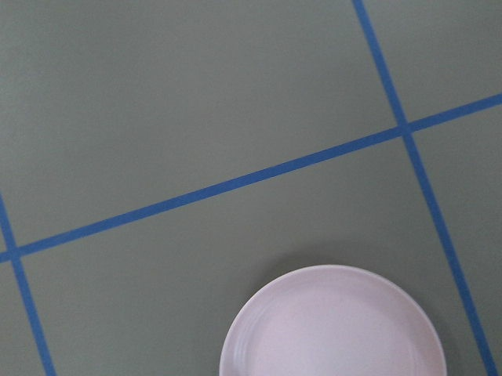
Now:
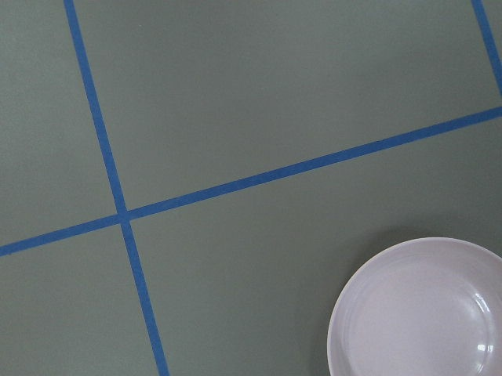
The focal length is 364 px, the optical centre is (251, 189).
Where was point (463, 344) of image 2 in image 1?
out of view
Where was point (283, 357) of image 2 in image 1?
out of view
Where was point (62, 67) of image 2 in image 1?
out of view
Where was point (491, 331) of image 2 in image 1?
out of view
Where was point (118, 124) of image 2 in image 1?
out of view
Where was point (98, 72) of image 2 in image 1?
out of view
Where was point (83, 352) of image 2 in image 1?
out of view
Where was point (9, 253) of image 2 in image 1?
out of view
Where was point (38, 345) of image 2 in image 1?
out of view
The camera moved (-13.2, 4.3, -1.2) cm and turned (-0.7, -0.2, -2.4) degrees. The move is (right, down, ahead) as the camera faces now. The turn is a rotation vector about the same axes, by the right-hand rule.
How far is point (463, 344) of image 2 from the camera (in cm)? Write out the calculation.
Match in image 1: out of view, so can't triangulate
Depth: about 34.8 cm
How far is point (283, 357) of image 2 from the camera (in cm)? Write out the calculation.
Match in image 1: out of view, so can't triangulate
Depth: about 35.9 cm
